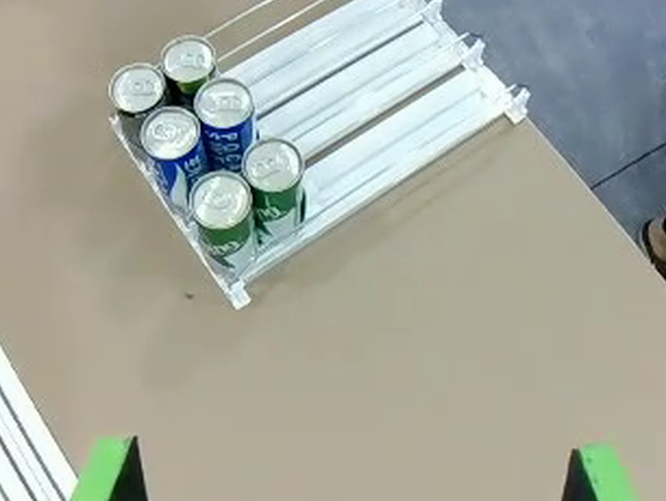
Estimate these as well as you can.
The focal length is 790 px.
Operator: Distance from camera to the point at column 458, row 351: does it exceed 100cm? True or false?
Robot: false
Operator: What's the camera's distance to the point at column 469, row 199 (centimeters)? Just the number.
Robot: 80.2
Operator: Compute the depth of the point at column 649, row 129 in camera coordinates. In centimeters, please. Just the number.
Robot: 186.7
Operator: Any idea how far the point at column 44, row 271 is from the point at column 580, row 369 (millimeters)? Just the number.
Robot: 548
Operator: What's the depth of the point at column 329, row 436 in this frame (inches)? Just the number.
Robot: 28.4
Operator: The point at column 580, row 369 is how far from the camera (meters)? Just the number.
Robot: 0.747
